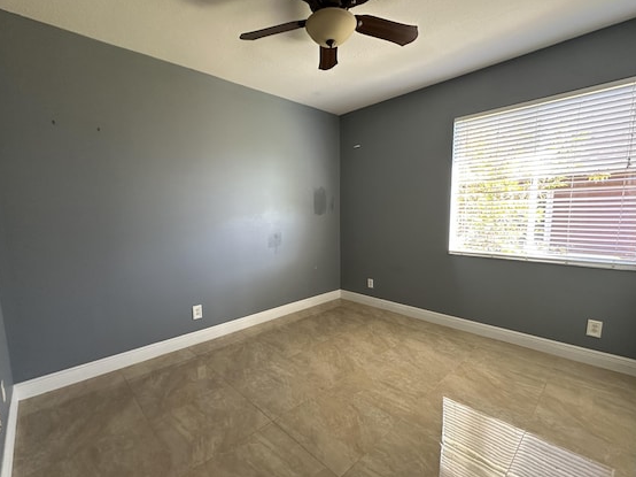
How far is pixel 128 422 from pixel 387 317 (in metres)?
2.61

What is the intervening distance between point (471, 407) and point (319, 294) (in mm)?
2352

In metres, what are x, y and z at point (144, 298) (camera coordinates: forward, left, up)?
(2.39, 1.50, -0.52)

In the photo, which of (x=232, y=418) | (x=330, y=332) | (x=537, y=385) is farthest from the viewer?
(x=330, y=332)

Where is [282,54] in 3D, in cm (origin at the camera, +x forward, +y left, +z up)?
(236, 29, 149)

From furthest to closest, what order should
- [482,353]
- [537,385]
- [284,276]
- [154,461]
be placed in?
[284,276], [482,353], [537,385], [154,461]

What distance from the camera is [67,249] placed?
2036 mm

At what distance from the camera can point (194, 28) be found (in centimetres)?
202

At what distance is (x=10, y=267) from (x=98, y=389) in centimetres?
101

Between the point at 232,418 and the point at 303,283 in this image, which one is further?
the point at 303,283

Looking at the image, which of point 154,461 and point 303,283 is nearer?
point 154,461

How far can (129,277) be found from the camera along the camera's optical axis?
2313 mm

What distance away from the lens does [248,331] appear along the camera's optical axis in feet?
9.79

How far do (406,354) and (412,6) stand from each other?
2589mm

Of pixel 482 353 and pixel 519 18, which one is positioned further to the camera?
pixel 482 353

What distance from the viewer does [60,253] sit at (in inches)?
79.1

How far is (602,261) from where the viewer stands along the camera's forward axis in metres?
2.17

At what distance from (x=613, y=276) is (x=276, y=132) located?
3324mm

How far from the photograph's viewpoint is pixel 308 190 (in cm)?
367

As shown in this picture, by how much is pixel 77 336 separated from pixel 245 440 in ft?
5.12

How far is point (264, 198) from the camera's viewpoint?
10.6ft

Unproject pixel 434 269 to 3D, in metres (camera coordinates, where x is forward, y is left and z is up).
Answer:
(3.15, -1.32, -0.36)

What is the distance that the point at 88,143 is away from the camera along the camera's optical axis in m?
2.12
